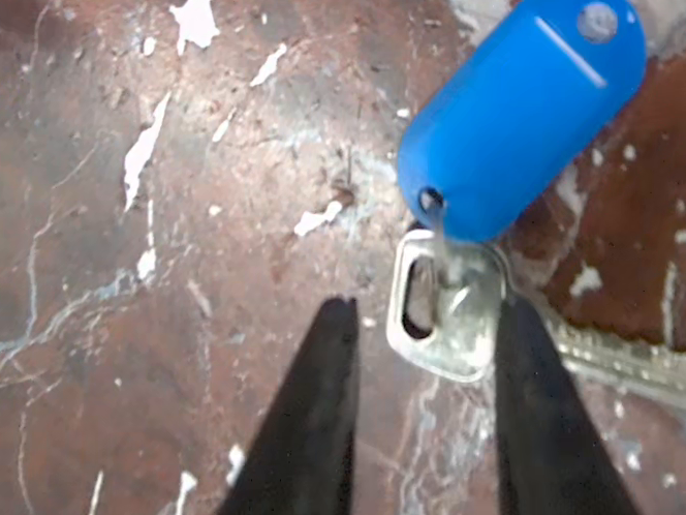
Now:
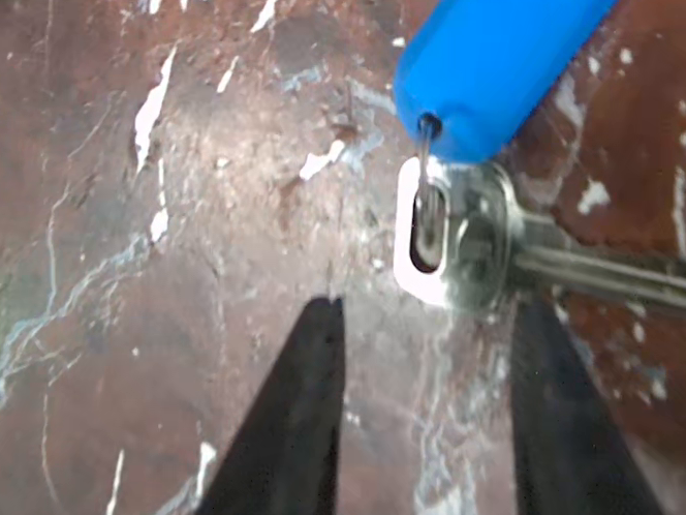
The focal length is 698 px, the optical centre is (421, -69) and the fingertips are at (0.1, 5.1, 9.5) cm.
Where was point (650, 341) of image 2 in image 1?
[628, 418]
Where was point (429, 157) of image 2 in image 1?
[428, 230]
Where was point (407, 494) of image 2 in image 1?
out of view
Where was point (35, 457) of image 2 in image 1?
[11, 471]
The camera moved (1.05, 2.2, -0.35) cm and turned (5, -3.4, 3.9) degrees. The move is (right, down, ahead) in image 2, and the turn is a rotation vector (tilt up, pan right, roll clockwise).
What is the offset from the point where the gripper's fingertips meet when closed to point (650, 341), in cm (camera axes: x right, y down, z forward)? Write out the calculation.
Same point in image 1: (628, 418)
Lens distortion: small
Corrected for the turn = (628, 418) rotated by (-5, 3.4, -3.9) degrees = (728, 508)
Parallax in y = 508 - 341 = 167 px
Pixels from centre = 508 - (-69) = 577 px
Depth = (focal length * move down - pixels from centre * move ahead) / parallax = (698 * 2.2 - 577 * (-0.35)) / 167 = (1535.6 - (-201.95)) / 167 = 1737.55 / 167 = 10.4 cm
Right of the camera ~ 3.4 cm
Down from the camera ~ 5.7 cm
Offset = (right, down, depth) - fingertips = (3.4, 5.7, 10.4) - (0.1, 5.1, 9.5) = (3.3, 0.6, 0.9) cm
Would closing now pinch that exact spot? maybe
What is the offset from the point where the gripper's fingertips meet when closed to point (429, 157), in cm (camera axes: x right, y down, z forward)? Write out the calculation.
Same point in image 1: (428, 230)
Lens distortion: small
Corrected for the turn = (428, 230) rotated by (-5, 3.4, -3.9) degrees = (494, 304)
Parallax in y = 304 - 157 = 147 px
Pixels from centre = 304 - (-69) = 373 px
Depth = (focal length * move down - pixels from centre * move ahead) / parallax = (698 * 2.2 - 373 * (-0.35)) / 147 = (1535.6 - (-130.55)) / 147 = 1666.15 / 147 = 11.3 cm
Right of the camera ~ 0.1 cm
Down from the camera ~ 3.4 cm
Offset = (right, down, depth) - fingertips = (0.1, 3.4, 11.3) - (0.1, 5.1, 9.5) = (0.0, -1.7, 1.8) cm
Would closing now pinch that exact spot? no
